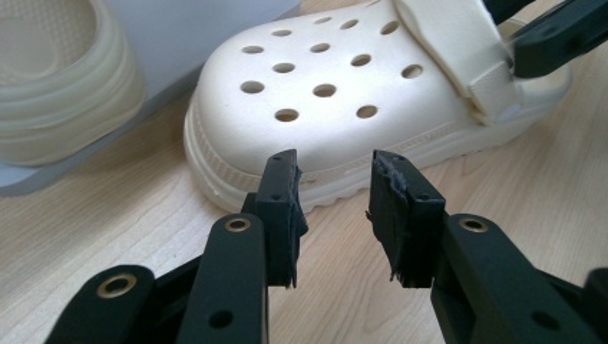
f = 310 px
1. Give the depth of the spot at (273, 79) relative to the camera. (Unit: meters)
The depth is 0.135 meters.
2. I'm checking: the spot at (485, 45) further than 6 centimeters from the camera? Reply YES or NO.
YES.
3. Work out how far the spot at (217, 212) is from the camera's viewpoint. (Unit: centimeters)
That's 17.1 centimeters.
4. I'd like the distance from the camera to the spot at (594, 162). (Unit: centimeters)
It's roughly 25.3 centimeters from the lens.
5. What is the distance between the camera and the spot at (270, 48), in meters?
Maybe 0.146 meters.
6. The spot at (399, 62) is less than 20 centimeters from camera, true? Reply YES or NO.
YES.
